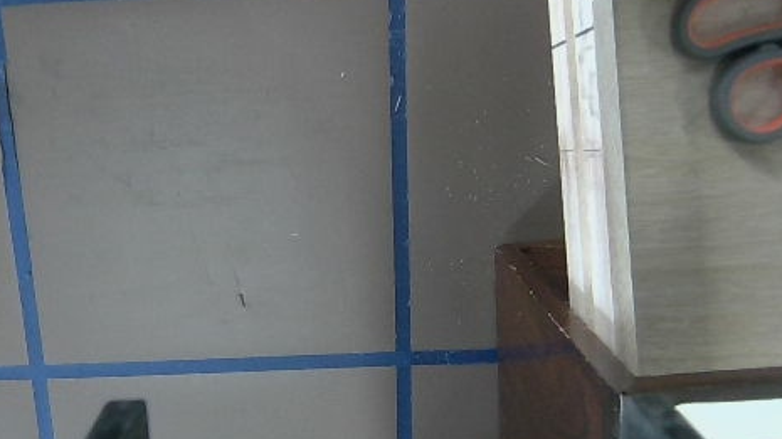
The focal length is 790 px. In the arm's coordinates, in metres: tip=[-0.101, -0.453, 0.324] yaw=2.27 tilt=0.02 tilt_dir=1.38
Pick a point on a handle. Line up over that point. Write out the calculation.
Handle: at (772, 2)
Spot straight below the gripper: (353, 162)
Error right in the picture ≈ 0.189 m
Error up in the picture ≈ 0.085 m
Picture right, in the arm's axes = (cos(yaw), sin(yaw)) = (cos(2.27), sin(2.27)) = (-0.644, 0.765)
Picture up, in the arm's axes = (-sin(yaw), cos(yaw)) = (-0.765, -0.644)
Move = error right × picture right + error up × picture up = 0.189 × (-0.644, 0.765) + 0.085 × (-0.765, -0.644) = (-0.187, 0.090) m
Target = tip + move = (-0.101, -0.453) + (-0.187, 0.090) = (-0.288, -0.363) m
Distance to move = √((-0.187)² + 0.090²) = 0.208 m
Lined up to begin with (within 0.02 m)? 0.208 ≥ 0.02, so no
